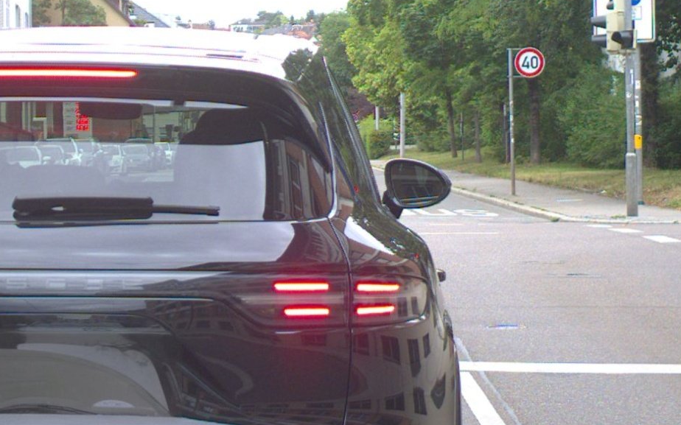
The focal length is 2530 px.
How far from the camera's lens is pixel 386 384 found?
17.8 ft

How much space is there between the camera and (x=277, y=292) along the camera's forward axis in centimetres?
535

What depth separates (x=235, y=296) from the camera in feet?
17.5

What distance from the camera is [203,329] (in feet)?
17.6

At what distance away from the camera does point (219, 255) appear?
17.8ft

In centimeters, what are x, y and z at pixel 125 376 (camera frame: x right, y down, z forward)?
(-45, 34, 532)

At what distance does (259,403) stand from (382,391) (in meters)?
0.26

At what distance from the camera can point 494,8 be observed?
203ft

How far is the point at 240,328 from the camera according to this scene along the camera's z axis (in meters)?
5.34

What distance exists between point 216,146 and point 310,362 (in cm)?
57

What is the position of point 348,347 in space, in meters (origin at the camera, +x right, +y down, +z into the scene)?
(0.02, 0.29, 5.45)

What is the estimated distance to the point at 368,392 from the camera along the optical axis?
17.8 ft

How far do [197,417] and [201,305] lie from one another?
0.77 ft

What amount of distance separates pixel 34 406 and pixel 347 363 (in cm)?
67

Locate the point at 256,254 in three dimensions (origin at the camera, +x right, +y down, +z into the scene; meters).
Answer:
(-0.18, 0.09, 5.41)

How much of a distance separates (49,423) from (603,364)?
30.4 ft

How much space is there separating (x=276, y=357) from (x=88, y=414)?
1.36 feet

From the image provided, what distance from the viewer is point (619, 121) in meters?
71.4
